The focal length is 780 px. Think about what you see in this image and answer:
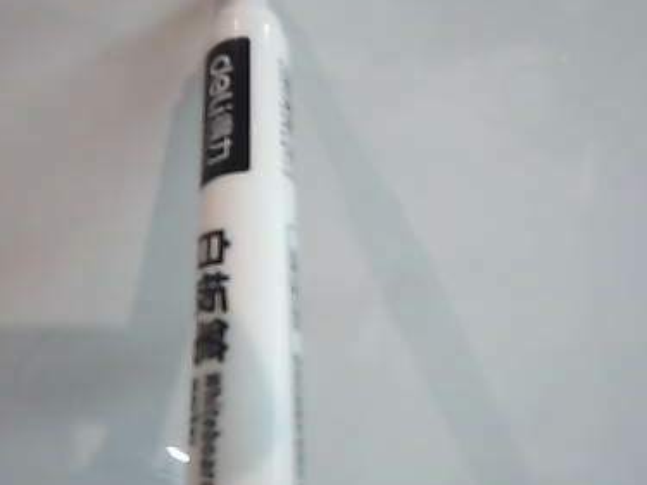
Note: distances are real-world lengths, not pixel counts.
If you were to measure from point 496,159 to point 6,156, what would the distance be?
11.3 centimetres

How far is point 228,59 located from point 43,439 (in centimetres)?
16.4

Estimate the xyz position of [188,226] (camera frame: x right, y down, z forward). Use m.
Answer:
(-0.032, -0.004, 0.190)

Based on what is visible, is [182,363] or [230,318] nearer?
[230,318]

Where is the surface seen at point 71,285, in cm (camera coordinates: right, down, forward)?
(-6.6, 1.1, 20.6)

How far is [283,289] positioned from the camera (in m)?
0.110

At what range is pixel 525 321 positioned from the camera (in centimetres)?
19.0

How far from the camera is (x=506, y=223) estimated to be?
17.6 centimetres

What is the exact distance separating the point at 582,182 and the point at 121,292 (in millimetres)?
117

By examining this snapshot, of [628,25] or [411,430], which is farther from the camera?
[411,430]

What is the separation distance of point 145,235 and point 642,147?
4.51 inches

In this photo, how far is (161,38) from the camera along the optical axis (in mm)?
163

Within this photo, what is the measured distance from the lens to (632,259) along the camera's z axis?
0.177 meters

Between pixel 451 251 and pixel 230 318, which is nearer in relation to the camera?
pixel 230 318

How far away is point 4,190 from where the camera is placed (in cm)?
19.3

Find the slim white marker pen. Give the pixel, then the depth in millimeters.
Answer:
(228, 373), 99 millimeters

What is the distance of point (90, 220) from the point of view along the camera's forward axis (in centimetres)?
19.4

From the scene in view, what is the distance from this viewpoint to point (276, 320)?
105 mm
